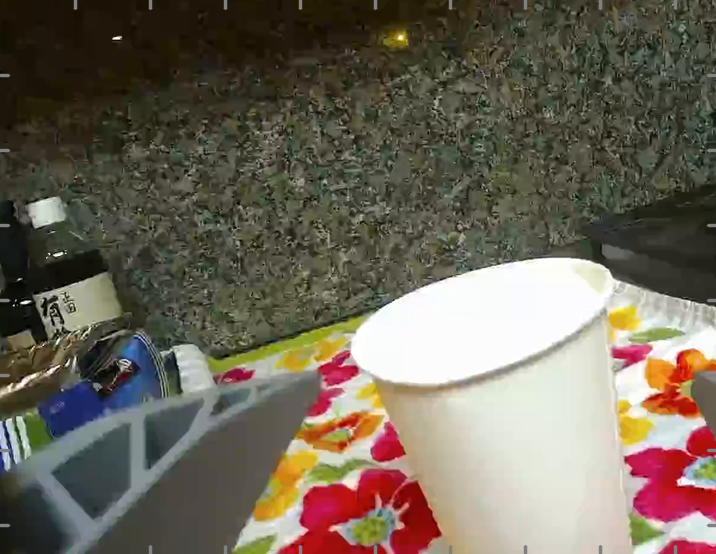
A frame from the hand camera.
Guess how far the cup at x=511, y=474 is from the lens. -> 6.0 inches
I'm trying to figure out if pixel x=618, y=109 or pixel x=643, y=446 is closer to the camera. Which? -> pixel x=643, y=446
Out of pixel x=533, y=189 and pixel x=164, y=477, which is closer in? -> pixel x=164, y=477
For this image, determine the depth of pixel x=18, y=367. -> 16.0 inches
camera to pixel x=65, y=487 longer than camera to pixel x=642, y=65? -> no
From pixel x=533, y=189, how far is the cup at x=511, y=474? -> 22.0 inches
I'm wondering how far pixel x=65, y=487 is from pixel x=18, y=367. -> 15.0 inches
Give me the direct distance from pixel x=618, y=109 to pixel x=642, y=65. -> 2.7 inches
